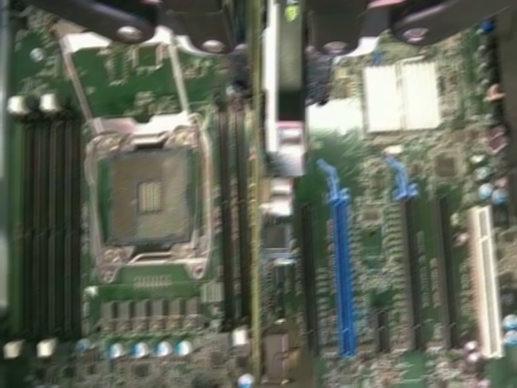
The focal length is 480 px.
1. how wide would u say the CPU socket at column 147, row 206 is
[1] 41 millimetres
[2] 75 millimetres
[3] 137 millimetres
[2] 75 millimetres
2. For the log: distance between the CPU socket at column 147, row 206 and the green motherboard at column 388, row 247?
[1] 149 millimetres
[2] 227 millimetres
[1] 149 millimetres
